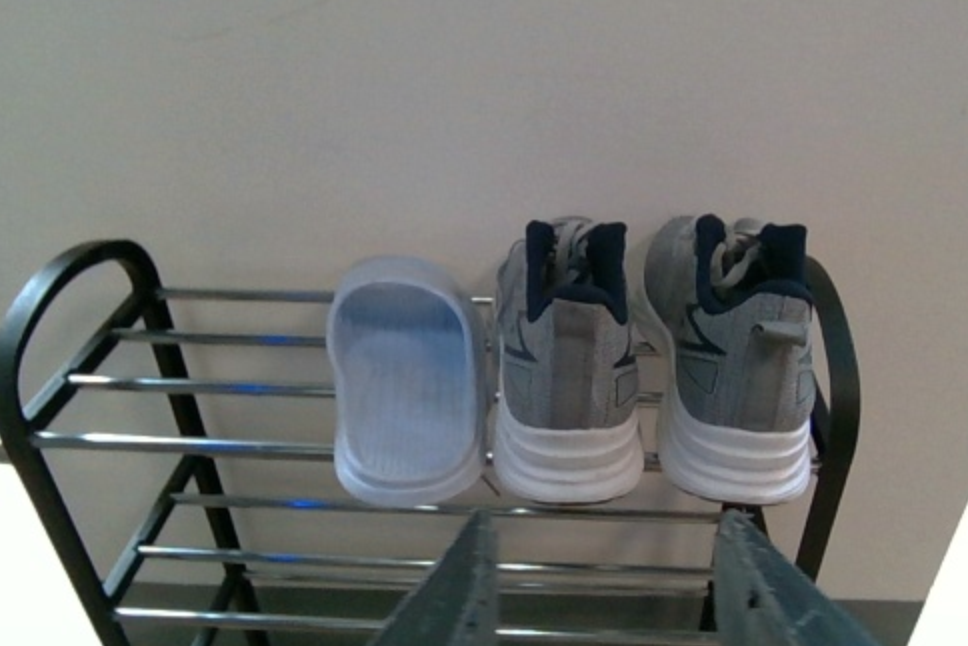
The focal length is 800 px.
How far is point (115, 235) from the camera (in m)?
0.596
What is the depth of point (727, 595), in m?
0.094
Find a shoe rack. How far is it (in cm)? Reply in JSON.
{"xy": [83, 381], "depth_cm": 50.2}
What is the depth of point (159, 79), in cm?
53.1
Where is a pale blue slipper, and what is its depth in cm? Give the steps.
Pixel: (407, 377)
Edges: (335, 386), (485, 376)
Apparent size = √((485 - 335)² + (386 - 376)²) = 150 px
Actual size ≈ 8.7 cm
Depth = focal length × actual size / apparent size = 800 × 8.7 / 150 = 46.4 cm
